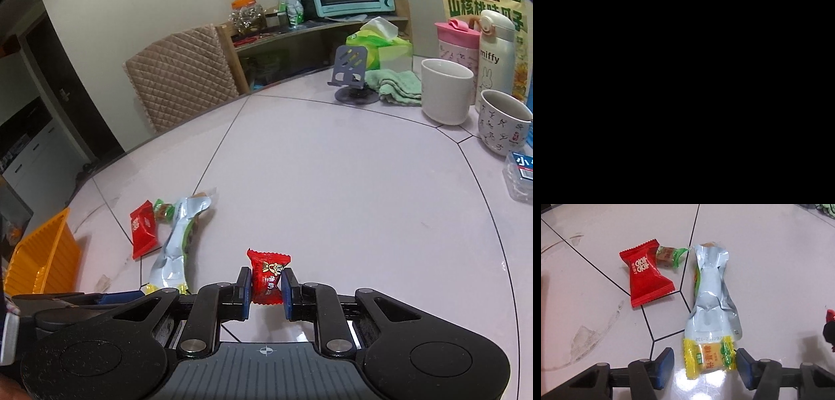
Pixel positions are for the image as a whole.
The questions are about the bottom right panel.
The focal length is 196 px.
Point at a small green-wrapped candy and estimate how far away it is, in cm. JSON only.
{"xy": [669, 256], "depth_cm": 21.8}
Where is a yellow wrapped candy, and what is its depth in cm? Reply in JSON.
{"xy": [708, 361], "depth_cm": 16.2}
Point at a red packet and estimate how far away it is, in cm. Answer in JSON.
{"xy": [646, 277], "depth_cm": 19.0}
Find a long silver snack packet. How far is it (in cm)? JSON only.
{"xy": [713, 296], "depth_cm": 18.7}
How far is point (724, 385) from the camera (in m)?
0.165
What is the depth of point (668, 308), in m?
0.201
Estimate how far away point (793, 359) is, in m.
0.182
